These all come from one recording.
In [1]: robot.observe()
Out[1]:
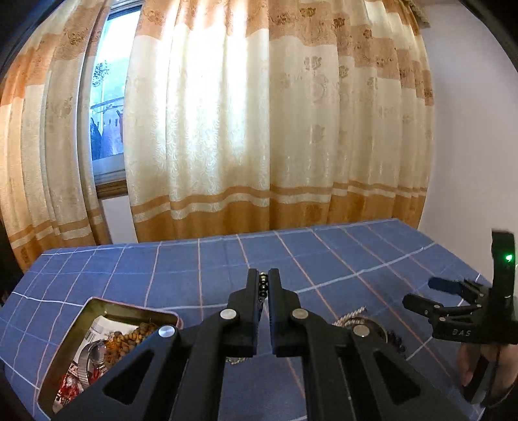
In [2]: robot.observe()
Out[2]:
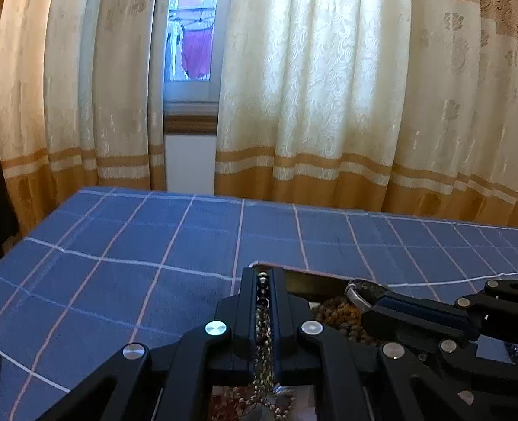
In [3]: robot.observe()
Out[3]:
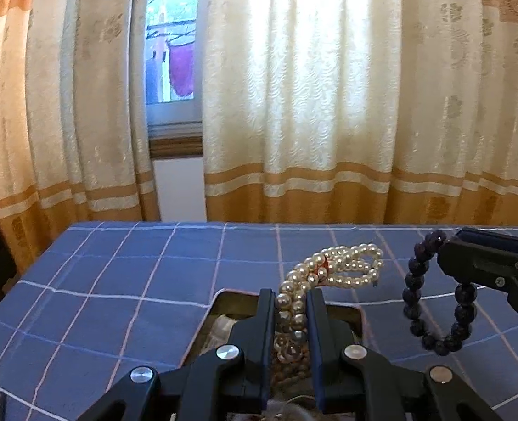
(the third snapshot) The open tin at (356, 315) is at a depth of 25.3 cm.
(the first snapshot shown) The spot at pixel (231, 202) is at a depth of 81.1 cm.
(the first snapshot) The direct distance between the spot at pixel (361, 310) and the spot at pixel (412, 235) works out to 38.4 cm.
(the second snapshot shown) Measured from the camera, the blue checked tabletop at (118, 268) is 29.0 cm away.
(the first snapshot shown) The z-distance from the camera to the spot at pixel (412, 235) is 46.8 cm.
